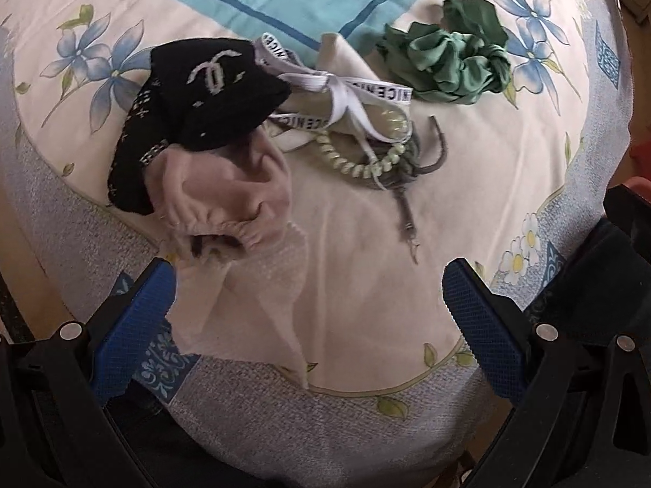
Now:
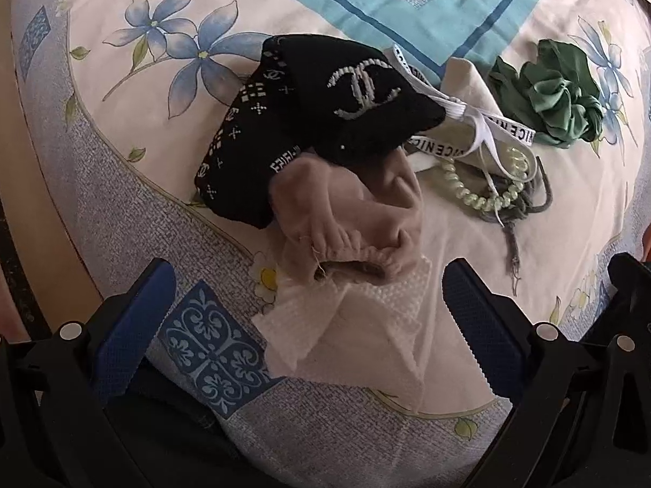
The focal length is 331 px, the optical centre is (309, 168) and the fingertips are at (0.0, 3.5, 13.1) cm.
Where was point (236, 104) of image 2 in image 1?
[130, 112]
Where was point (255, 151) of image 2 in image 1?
[134, 149]
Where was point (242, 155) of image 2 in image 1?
[131, 155]
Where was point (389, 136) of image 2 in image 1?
[240, 118]
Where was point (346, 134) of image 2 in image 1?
[194, 121]
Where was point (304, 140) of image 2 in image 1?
[172, 134]
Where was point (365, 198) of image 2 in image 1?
[234, 178]
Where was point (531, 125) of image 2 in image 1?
[417, 84]
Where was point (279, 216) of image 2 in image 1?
[154, 203]
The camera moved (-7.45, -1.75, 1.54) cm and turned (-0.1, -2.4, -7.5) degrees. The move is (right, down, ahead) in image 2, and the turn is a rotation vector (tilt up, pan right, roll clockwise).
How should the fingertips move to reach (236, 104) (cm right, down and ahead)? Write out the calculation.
In image 1: (130, 112)
Lens distortion: too large to triangulate
Depth by eye ~ 22.1 cm
Right of the camera ~ -5.1 cm
Down from the camera ~ -4.4 cm
Offset = (right, down, depth) - fingertips = (-5.1, -4.4, 22.1) - (0.0, 3.5, 13.1) = (-5.1, -7.9, 9.0) cm
Would the fingertips close on that exact spot? no
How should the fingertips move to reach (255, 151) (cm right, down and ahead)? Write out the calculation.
In image 1: (134, 149)
Lens distortion: too large to triangulate
Depth by eye ~ 18.6 cm
Right of the camera = (x - centre x) * depth / focal length = (255 - 309) * 18.6 / 331 = -3.0 cm
Down from the camera = (y - centre y) * depth / focal length = (151 - 168) * 18.6 / 331 = -1.0 cm
Offset = (right, down, depth) - fingertips = (-3.0, -1.0, 18.6) - (0.0, 3.5, 13.1) = (-3.0, -4.5, 5.5) cm
Would the fingertips close on that exact spot? no
